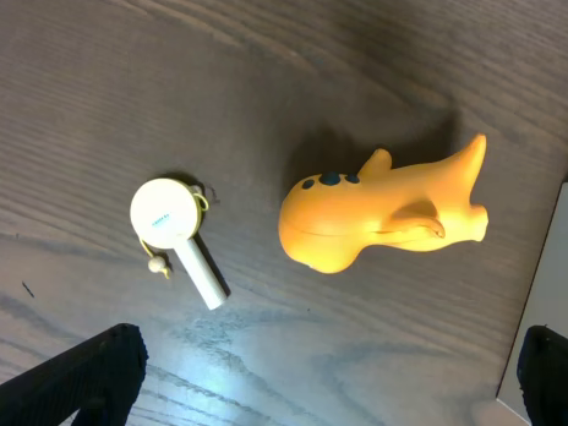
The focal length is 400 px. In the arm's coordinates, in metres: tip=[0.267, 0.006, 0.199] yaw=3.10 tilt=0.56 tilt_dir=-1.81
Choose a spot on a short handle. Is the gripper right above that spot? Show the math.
Short handle: at (196, 266)
Where the gripper would land: (289, 276)
Offset right in the image ≈ -0.067 m
Offset up in the image ≈ 0.008 m
Image right, in the arm's axes = (cos(yaw), sin(yaw)) = (cos(3.10), sin(3.10)) = (-0.999, 0.042)
Image up, in the arm's axes = (-sin(yaw), cos(yaw)) = (-0.042, -0.999)
Move = offset right * image right + offset up * image up = -0.067 * (-0.999, 0.042) + 0.008 * (-0.042, -0.999) = (0.067, -0.011) m
Goal = tip + move = (0.267, 0.006) + (0.067, -0.011) = (0.334, -0.005) m
Distance to move = sqrt(0.067^2 + (-0.011)^2) = 0.068 m
Lined up (within 0.02 m)? 0.068 >= 0.02, so no
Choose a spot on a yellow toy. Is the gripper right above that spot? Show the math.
Yellow toy: at (400, 207)
Where the gripper would land: (289, 276)
Offset right in the image ≈ 0.066 m
Offset up in the image ≈ 0.049 m
Image right, in the arm's axes = (cos(yaw), sin(yaw)) = (cos(3.10), sin(3.10)) = (-0.999, 0.042)
Image up, in the arm's axes = (-sin(yaw), cos(yaw)) = (-0.042, -0.999)
Move = offset right * image right + offset up * image up = 0.066 * (-0.999, 0.042) + 0.049 * (-0.042, -0.999) = (-0.068, -0.046) m
Goal = tip + move = (0.267, 0.006) + (-0.068, -0.046) = (0.199, -0.040) m
Distance to move = sqrt((-0.068)^2 + (-0.046)^2) = 0.082 m
Lined up (within 0.02 m)? 0.082 >= 0.02, so no
